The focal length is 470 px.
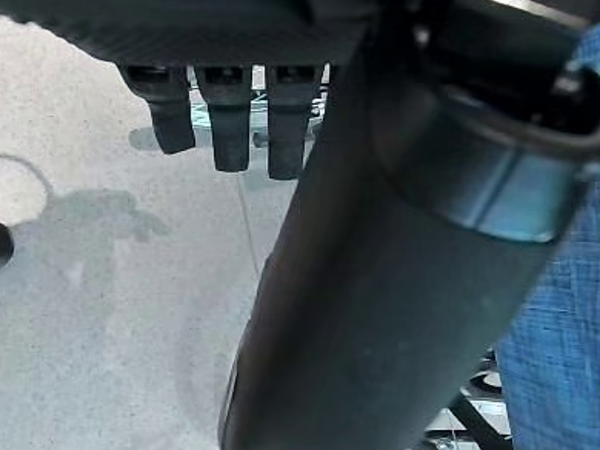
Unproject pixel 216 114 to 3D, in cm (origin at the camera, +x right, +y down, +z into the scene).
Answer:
(-2.9, -3.8, 16.0)

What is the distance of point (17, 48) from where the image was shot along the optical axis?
0.516 meters

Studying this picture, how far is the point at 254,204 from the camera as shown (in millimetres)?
639

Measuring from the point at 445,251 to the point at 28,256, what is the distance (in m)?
0.660

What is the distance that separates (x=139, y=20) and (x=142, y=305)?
0.643m

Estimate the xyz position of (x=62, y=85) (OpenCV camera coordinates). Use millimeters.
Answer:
(-282, -165, 538)

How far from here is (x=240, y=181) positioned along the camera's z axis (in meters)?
0.620

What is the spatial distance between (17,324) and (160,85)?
2.029ft

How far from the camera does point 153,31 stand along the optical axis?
0.066 metres

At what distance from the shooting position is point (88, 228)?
1.970 ft

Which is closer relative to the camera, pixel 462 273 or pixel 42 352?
pixel 462 273

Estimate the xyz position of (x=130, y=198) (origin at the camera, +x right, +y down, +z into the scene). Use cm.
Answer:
(-22.3, -3.5, 59.8)

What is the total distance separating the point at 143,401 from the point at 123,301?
180 mm

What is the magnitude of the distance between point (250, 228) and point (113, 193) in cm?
18.8

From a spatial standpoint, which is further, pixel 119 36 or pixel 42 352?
pixel 42 352

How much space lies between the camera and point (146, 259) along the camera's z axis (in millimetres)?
632

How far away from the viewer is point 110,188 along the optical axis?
58.9cm

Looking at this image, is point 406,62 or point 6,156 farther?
point 6,156

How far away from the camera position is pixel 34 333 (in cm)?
62.6

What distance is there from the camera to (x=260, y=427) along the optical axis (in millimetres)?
71
